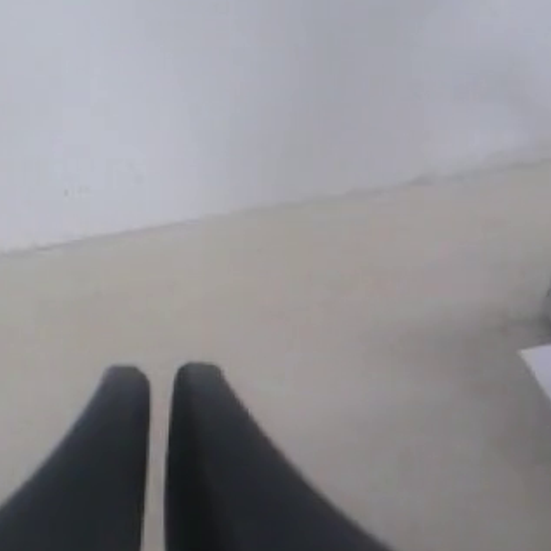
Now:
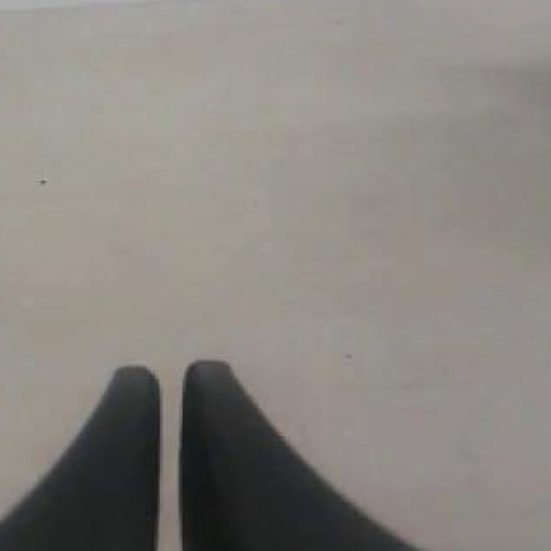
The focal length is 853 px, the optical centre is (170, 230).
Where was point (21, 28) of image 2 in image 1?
out of view
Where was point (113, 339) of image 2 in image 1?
out of view
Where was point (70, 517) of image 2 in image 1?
on the gripper
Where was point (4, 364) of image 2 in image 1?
out of view
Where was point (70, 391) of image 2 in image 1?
out of view
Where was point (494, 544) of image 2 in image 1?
out of view
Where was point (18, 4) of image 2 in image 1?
out of view
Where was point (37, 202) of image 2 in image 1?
out of view
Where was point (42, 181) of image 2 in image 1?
out of view
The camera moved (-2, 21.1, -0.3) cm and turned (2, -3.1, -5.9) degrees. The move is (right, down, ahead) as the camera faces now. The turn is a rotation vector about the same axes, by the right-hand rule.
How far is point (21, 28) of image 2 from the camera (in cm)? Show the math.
In image 1: out of view, so can't triangulate
Depth by eye ≈ 62.6 cm
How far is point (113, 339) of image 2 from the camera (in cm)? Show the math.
In image 1: out of view, so can't triangulate
Depth by eye ≈ 37.0 cm
